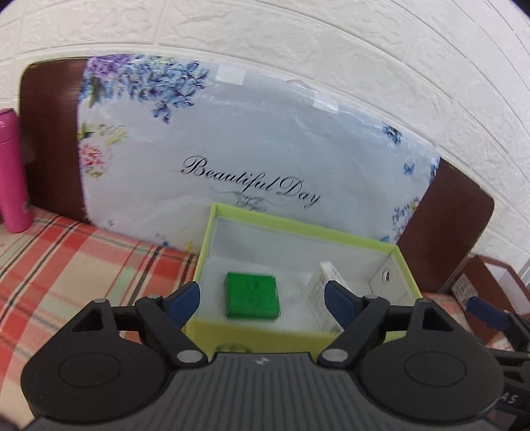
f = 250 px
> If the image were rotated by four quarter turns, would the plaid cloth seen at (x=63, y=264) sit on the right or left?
left
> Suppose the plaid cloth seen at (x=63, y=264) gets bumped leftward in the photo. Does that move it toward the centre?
no
